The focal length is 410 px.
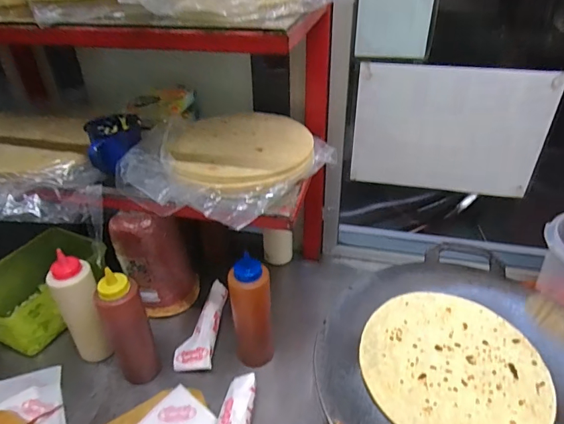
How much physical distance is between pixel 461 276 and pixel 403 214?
0.886 metres

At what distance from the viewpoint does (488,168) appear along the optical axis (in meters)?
0.693

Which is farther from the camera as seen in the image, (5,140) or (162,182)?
(5,140)

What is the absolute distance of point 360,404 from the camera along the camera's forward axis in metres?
0.442

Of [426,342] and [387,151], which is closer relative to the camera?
[426,342]

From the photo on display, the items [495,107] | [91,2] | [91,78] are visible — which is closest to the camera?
[91,2]

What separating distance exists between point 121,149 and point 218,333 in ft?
1.132

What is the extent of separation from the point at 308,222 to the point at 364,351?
0.372 m

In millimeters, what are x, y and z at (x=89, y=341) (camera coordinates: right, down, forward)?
(-309, 207, 656)

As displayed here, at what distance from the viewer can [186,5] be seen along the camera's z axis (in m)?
0.411

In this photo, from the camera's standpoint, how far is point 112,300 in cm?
56.3

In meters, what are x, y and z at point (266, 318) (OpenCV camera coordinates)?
(-0.024, 0.161, 0.622)

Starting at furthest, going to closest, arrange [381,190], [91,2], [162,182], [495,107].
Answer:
[381,190] > [495,107] > [162,182] > [91,2]

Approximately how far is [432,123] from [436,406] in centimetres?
43.2

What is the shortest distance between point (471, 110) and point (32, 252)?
0.835 meters

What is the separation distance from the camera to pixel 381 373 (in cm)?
47.4

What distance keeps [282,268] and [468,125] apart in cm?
44.8

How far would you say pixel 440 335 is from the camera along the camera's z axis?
1.697 feet

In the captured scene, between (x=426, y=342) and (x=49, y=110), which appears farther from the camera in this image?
(x=49, y=110)

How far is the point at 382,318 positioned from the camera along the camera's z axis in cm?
53.5

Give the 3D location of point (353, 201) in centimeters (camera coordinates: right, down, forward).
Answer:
(24.7, -3.6, 141.6)

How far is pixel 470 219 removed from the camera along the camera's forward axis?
170.1cm

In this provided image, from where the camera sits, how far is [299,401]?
0.611 m
